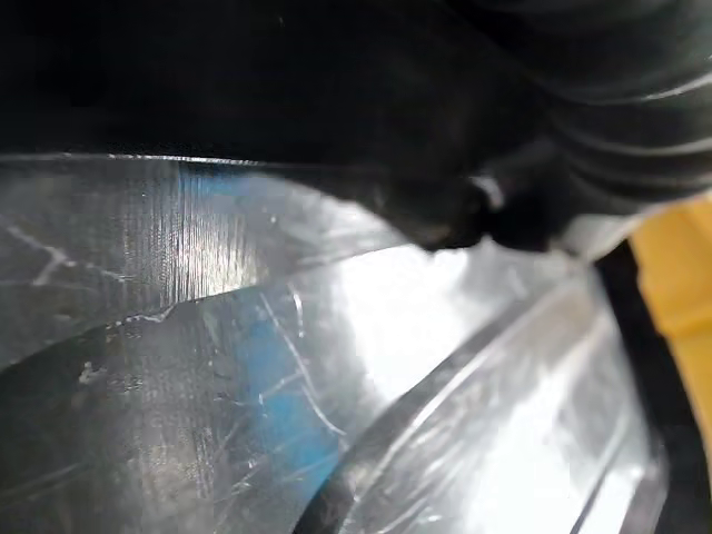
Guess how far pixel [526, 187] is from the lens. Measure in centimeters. Around 12.7 cm.
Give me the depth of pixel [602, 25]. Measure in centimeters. Around 6.7 cm.
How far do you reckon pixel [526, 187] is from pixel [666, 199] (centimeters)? Around 4.1 cm.
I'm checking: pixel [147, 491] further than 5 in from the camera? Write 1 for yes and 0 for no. 0
